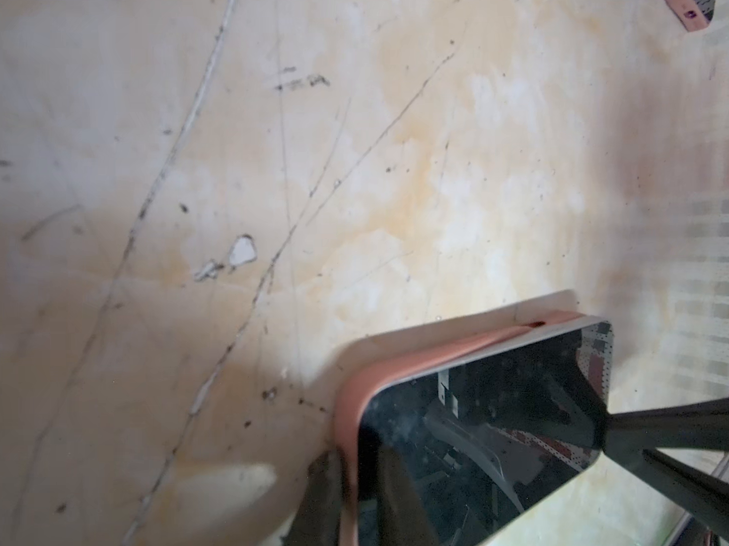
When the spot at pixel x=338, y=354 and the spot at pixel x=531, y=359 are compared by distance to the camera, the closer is the spot at pixel x=338, y=354.
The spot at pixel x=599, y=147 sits nineteen centimetres from the camera.
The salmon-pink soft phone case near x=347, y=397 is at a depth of ten centimetres.
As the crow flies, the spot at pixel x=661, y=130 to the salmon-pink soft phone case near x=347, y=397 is twenty-nine centimetres.
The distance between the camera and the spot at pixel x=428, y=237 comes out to twelve centimetres.
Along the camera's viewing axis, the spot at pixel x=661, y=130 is twenty-four centimetres out.
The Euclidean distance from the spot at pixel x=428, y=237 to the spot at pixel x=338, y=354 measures five centimetres.
